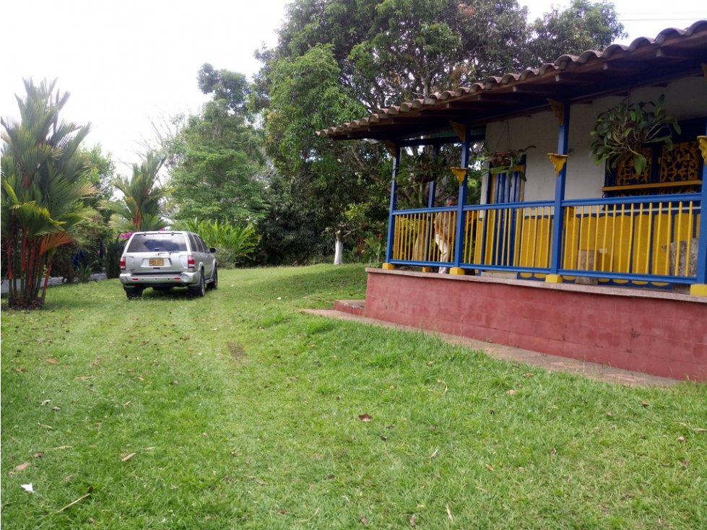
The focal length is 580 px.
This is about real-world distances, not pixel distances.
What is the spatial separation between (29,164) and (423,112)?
803cm

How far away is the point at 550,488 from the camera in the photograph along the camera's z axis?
11.4 feet

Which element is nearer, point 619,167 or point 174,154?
point 619,167

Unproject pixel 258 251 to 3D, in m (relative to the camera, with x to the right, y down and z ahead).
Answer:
(-5.07, -0.71, 30.83)

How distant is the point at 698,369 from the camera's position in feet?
17.2

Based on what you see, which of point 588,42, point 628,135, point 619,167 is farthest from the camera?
point 588,42

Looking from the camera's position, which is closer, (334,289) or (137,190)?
(334,289)

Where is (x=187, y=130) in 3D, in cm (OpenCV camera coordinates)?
(-985, -798, 3434)

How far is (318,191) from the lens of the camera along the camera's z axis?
1627 centimetres

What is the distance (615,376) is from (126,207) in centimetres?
2052

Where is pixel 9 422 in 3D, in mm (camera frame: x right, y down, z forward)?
(-2794, 1274, 4699)

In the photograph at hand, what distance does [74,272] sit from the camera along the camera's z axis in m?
19.1

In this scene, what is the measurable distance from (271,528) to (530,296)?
459cm

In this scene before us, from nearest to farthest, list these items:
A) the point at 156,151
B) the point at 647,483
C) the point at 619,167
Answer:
the point at 647,483
the point at 619,167
the point at 156,151

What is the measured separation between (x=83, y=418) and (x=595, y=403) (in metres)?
4.18

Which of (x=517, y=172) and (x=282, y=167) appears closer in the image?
(x=517, y=172)

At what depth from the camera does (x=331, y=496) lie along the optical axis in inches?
143

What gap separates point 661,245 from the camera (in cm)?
669

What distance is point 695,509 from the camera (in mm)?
3145

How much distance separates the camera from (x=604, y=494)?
3.36 m

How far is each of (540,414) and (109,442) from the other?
3.30 m

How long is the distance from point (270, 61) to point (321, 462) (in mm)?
14374

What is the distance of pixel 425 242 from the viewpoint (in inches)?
356
